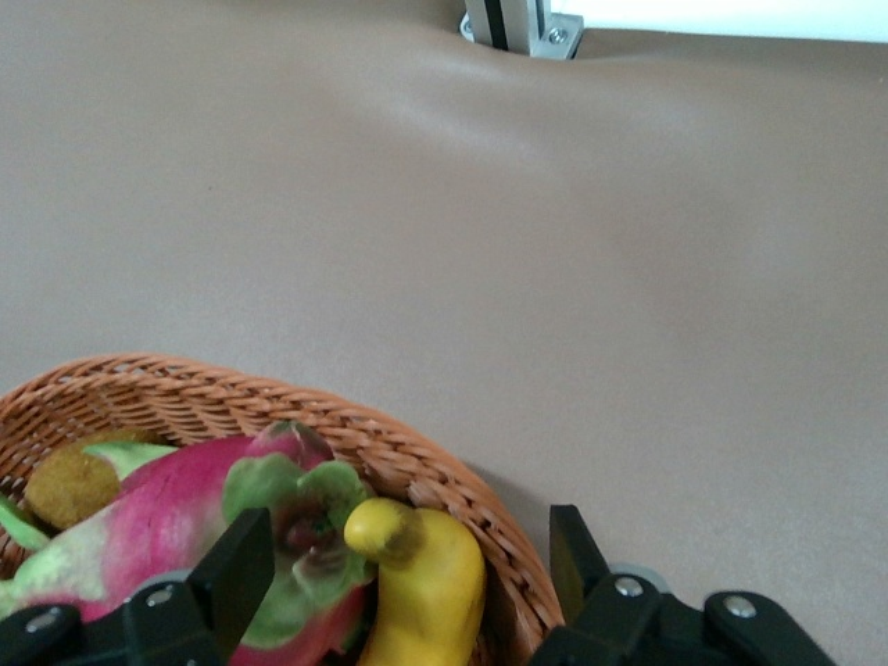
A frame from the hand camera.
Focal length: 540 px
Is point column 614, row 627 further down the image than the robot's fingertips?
yes

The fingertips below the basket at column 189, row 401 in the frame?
yes

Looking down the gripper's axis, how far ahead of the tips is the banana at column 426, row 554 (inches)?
approx. 0.4 in

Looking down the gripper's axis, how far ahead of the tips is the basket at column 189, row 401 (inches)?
approx. 3.7 in

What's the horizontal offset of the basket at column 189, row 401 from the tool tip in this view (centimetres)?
left: 11.1 cm

